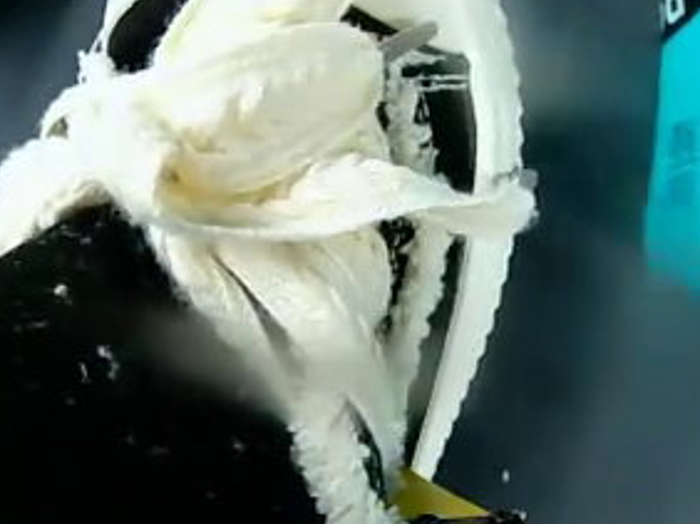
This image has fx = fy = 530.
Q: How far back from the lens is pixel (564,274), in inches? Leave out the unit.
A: 9.0
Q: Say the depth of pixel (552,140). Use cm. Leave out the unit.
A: 23.2
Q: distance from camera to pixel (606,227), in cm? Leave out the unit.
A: 23.1
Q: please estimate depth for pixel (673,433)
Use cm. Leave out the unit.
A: 22.6
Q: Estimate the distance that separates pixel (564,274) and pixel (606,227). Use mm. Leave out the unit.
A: 33
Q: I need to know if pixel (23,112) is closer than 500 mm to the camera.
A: yes
